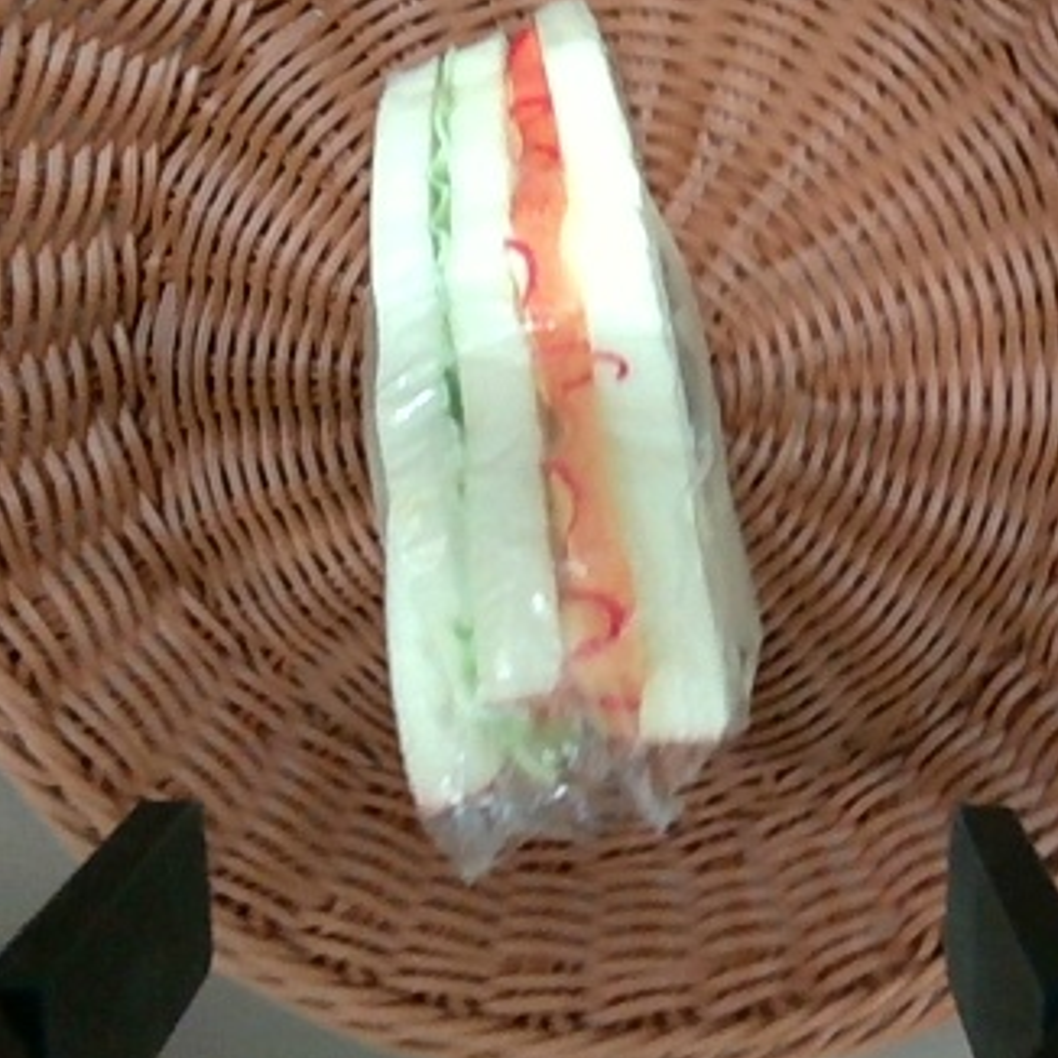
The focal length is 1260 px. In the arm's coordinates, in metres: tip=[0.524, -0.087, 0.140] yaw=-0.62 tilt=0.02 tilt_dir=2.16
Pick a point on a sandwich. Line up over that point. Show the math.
Sandwich: at (553, 455)
Spot straight below the gripper: (595, 776)
Gap right in the image ≈ -0.008 m
Gap up in the image ≈ 0.042 m
Image right, in the arm's axes = (cos(yaw), sin(yaw)) = (cos(-0.62), sin(-0.62)) = (0.814, -0.581)
Image up, in the arm's axes = (-sin(yaw), cos(yaw)) = (0.581, 0.814)
Move = gap right × image right + gap up × image up = -0.008 × (0.814, -0.581) + 0.042 × (0.581, 0.814) = (0.018, 0.039) m
Goal = tip + move = (0.524, -0.087) + (0.018, 0.039) = (0.542, -0.048) m
Length of the move = √(0.018² + 0.039²) = 0.043 m
Lined up already (within 0.02 m)? 0.043 ≥ 0.02, so no
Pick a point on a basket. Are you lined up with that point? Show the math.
Basket: at (1030, 277)
Spot straight below the gripper: (595, 776)
Gap right in the image ≈ 0.088 m
Gap up in the image ≈ 0.065 m
Image right, in the arm's axes = (cos(yaw), sin(yaw)) = (cos(-0.62), sin(-0.62)) = (0.814, -0.581)
Image up, in the arm's axes = (-sin(yaw), cos(yaw)) = (0.581, 0.814)
Move = gap right × image right + gap up × image up = 0.088 × (0.814, -0.581) + 0.065 × (0.581, 0.814) = (0.109, 0.002) m
Goal = tip + move = (0.524, -0.087) + (0.109, 0.002) = (0.633, -0.085) m
Length of the move = √(0.109² + 0.002²) = 0.109 m
Lined up (within 0.02 m)? 0.109 ≥ 0.02, so no
